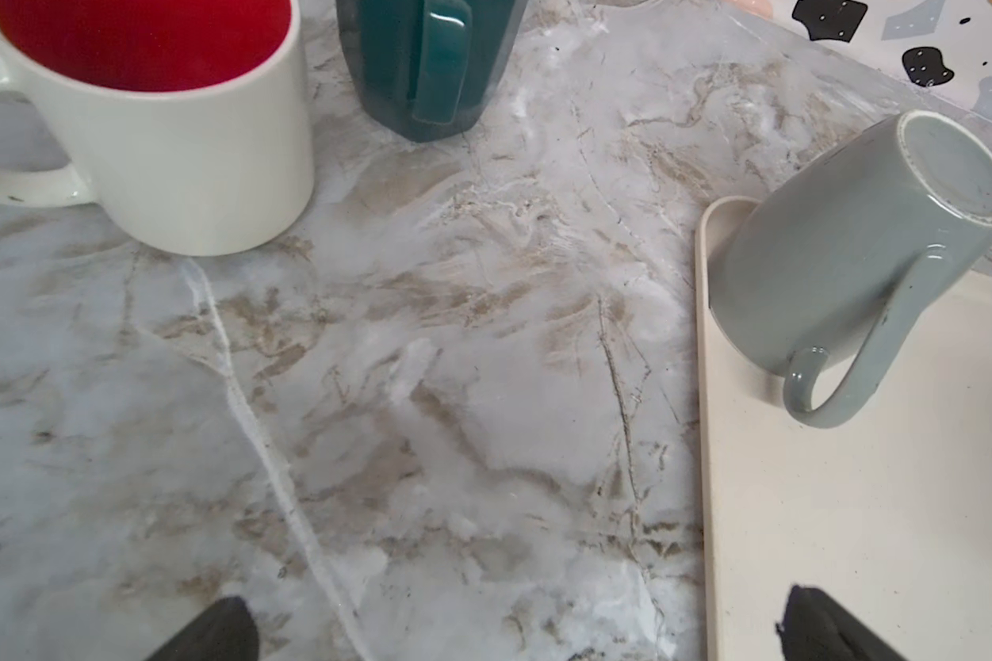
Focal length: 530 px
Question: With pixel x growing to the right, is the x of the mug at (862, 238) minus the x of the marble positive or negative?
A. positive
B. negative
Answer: A

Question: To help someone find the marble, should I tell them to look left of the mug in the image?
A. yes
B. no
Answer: A

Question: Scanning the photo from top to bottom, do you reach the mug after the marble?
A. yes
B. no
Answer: B

